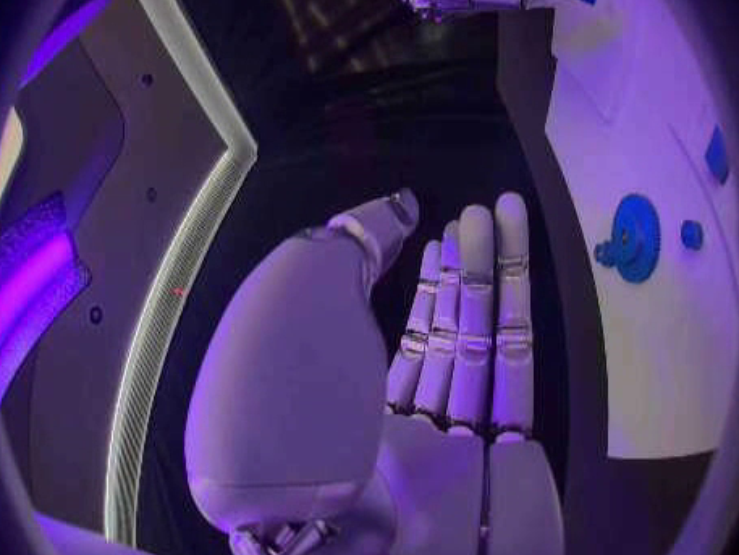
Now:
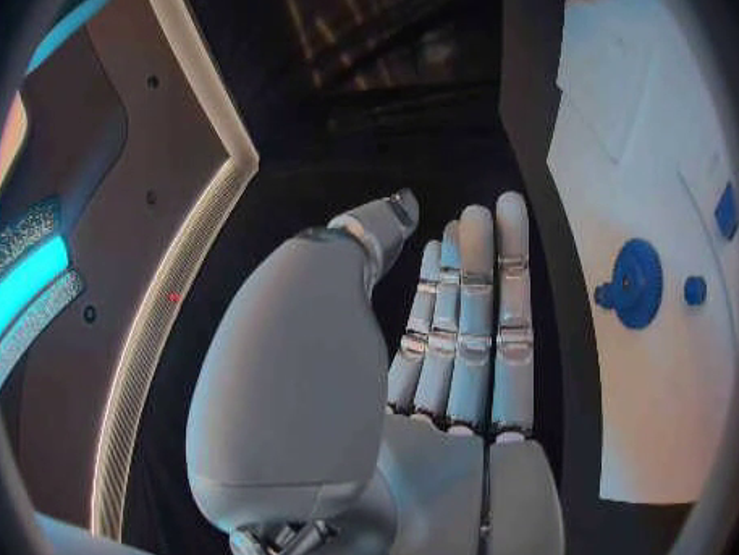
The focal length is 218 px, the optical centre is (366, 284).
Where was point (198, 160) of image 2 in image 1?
[196, 154]
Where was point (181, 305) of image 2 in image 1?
[186, 298]
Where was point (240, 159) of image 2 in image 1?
[238, 150]
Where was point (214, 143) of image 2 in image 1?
[211, 135]
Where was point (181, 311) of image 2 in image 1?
[186, 305]
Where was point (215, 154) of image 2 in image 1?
[213, 146]
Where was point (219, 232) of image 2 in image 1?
[220, 223]
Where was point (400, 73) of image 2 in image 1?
[396, 53]
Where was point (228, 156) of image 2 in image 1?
[227, 147]
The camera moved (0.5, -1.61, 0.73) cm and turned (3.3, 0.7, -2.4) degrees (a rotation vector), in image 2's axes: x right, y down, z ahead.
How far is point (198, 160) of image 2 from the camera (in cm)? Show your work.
In image 1: (196, 154)
Lens distortion: too large to triangulate
Depth by eye ≈ 109.1 cm
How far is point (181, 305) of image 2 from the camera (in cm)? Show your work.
In image 1: (186, 298)
Lens distortion: too large to triangulate
Depth by eye ≈ 118.7 cm
